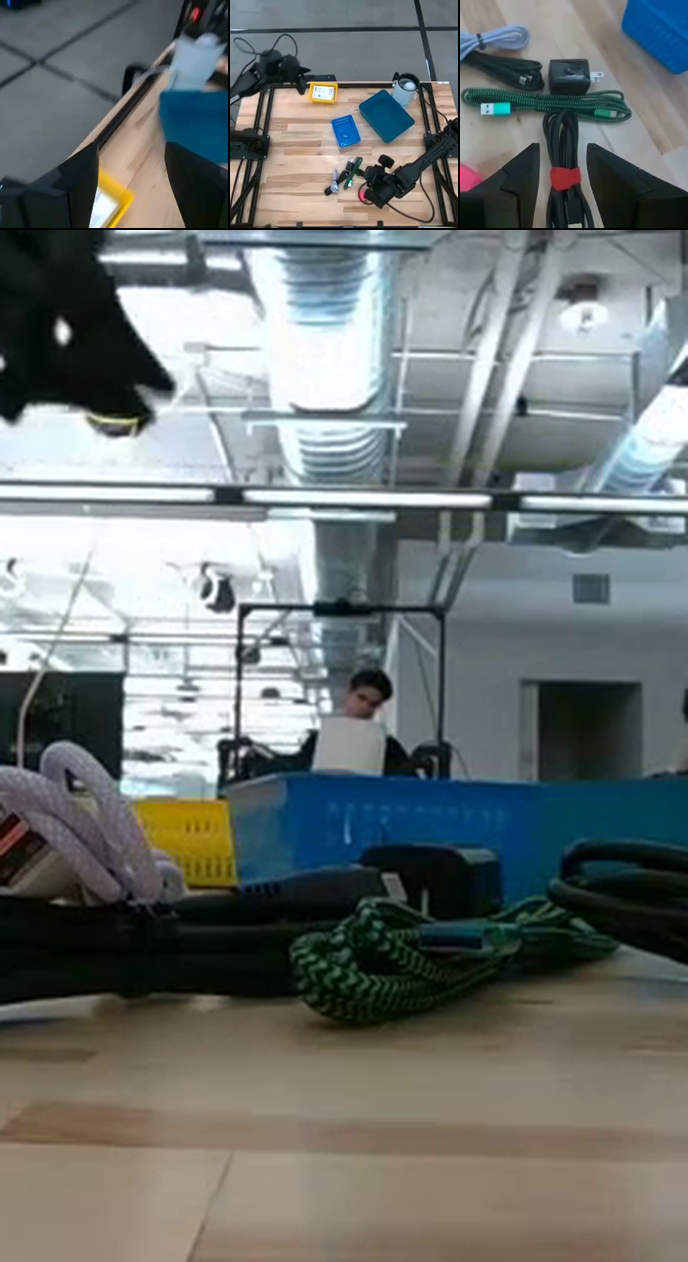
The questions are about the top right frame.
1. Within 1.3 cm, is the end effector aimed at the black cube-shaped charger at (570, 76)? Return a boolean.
false
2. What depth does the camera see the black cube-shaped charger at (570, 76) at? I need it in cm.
20.3
